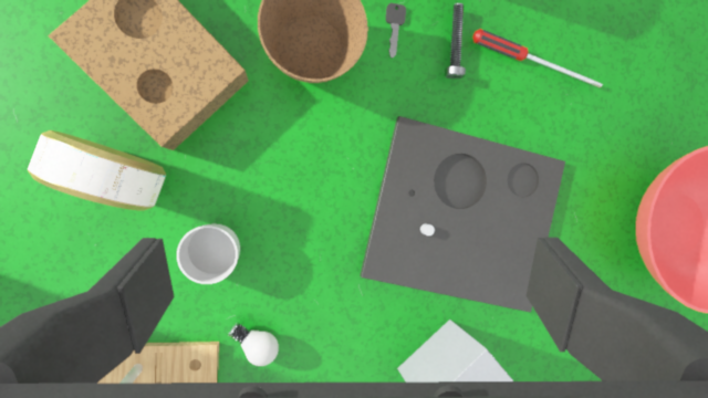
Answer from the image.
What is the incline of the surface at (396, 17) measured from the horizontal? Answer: 1°
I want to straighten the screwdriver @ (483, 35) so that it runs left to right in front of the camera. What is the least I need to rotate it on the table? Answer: 18°
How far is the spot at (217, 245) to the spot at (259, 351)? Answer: 10 cm
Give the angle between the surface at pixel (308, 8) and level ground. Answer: 74°
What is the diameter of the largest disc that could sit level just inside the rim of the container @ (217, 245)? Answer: 4 cm
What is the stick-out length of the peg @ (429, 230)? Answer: 1 cm
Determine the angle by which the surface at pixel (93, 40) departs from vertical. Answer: 90°
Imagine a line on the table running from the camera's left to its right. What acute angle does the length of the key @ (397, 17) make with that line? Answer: 84°
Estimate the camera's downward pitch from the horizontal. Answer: 81°
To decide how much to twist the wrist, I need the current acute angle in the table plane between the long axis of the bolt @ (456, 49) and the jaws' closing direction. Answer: 87°
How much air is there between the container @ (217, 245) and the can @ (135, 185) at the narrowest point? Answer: 3 cm
